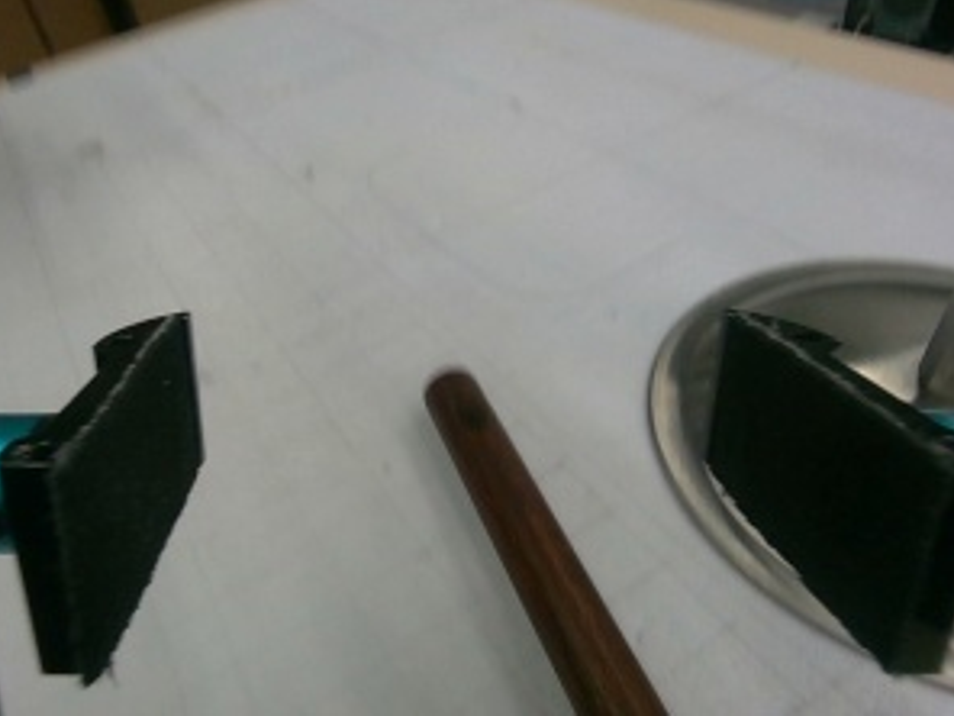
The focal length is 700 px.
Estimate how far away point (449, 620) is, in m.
0.174
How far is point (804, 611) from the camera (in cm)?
16.1
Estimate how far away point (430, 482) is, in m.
0.206
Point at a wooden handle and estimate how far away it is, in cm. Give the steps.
Position in the image: (533, 549)
Edge pixels: (506, 571), (564, 537)
Size in pixels = √((564 - 506)² + (571 - 537)²) = 67 px
Physical size ≈ 1.7 cm
Depth = focal length · physical size / size in pixels = 700 · 1.7 / 67 = 17.8 cm
